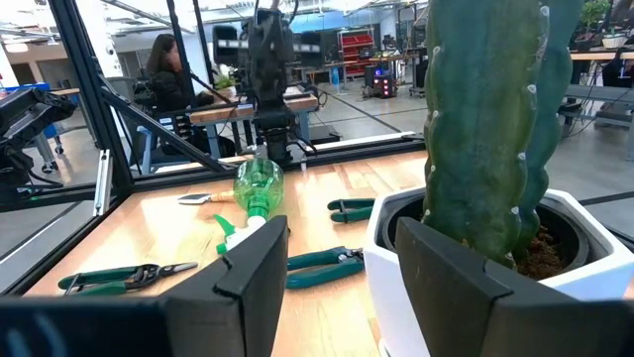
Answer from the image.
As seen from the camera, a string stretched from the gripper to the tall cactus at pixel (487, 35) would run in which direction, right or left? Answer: right
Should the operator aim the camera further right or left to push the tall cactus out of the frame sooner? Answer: left
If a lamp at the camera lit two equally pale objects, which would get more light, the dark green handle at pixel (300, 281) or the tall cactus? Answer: the tall cactus
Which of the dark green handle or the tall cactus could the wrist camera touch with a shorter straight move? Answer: the tall cactus
